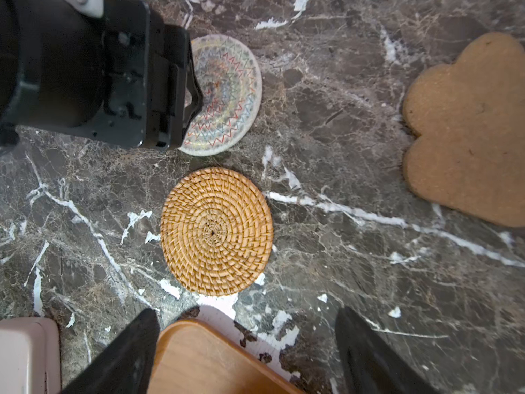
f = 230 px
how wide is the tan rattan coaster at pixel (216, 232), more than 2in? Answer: Yes
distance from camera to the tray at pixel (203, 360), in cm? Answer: 20.2cm
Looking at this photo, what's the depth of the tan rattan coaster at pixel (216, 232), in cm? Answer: 20.5cm
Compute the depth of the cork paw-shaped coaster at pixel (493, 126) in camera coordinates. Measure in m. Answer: 0.161m
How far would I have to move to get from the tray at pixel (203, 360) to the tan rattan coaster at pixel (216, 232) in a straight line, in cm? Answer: 10.6cm
